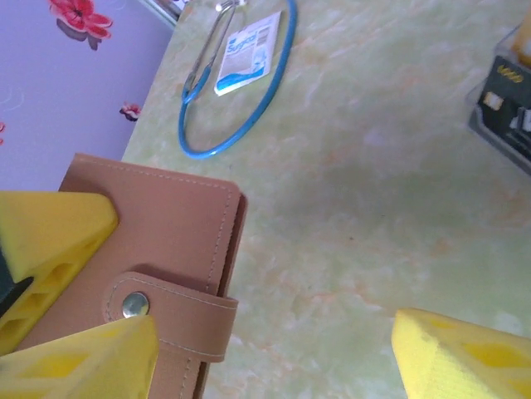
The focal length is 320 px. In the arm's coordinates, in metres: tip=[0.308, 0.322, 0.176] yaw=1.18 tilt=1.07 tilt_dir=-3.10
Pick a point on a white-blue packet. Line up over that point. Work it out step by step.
White-blue packet: pixel (247, 46)
Going straight down, the gripper lands at: (427, 347)
Offset right in the image: about -0.135 m
Offset up in the image: about 0.373 m
Image right, in the arm's axes = (cos(yaw), sin(yaw)) = (cos(1.18), sin(1.18)) = (0.381, 0.925)
Image up, in the arm's axes = (-sin(yaw), cos(yaw)) = (-0.925, 0.381)
Move = offset right * image right + offset up * image up = -0.135 * (0.381, 0.925) + 0.373 * (-0.925, 0.381) = (-0.396, 0.017) m
Goal = tip + move = (0.308, 0.322) + (-0.396, 0.017) = (-0.088, 0.339) m
Length of the move = sqrt((-0.396)^2 + 0.017^2) = 0.396 m
Lined up before the move (within 0.02 m)? 0.396 >= 0.02, so no
